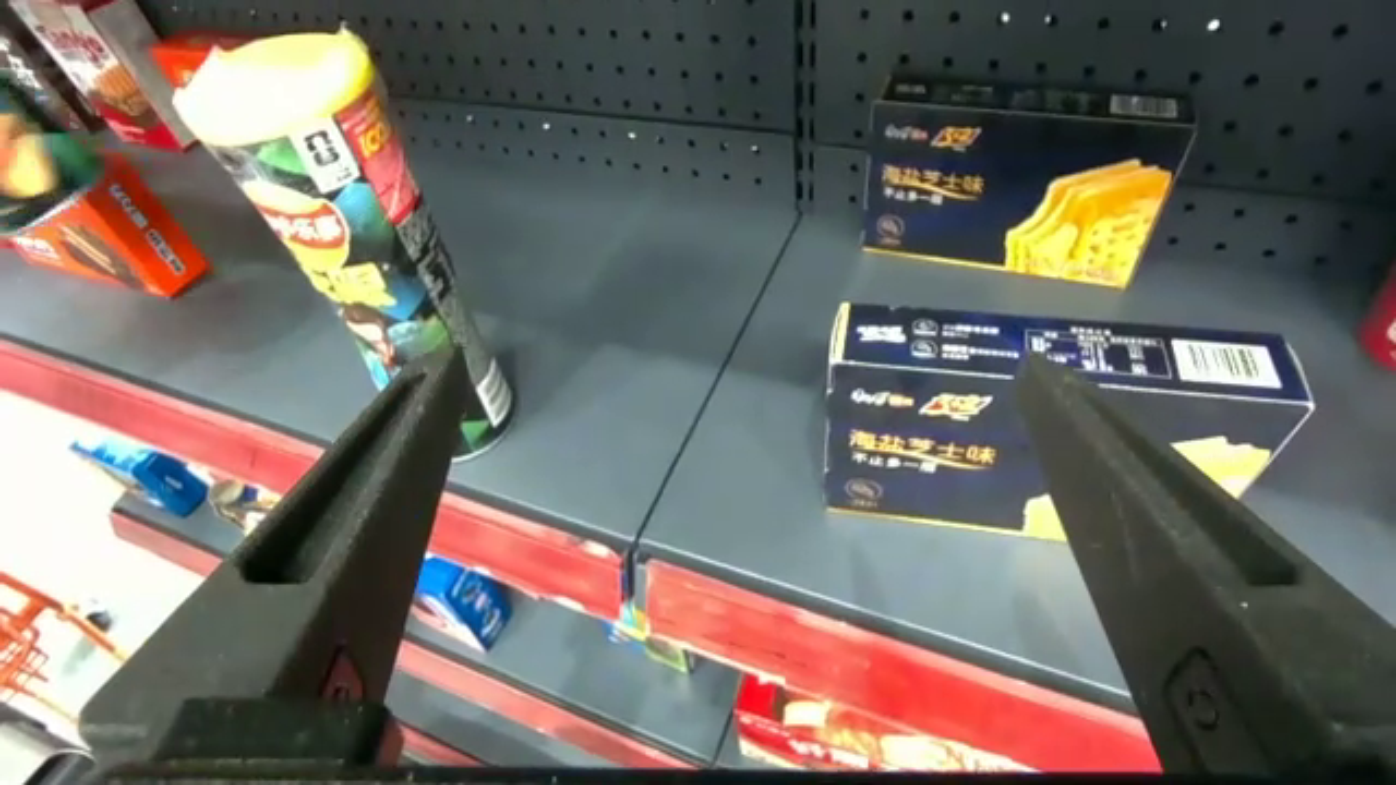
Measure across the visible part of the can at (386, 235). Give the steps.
Real size ~ 20.3 cm
Edges: (247, 44), (511, 407)
Size in pixels = sqrt((511 - 247)**2 + (407 - 44)**2) = 449 px
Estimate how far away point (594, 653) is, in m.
0.733
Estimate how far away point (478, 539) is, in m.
0.385
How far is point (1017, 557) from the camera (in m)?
0.325
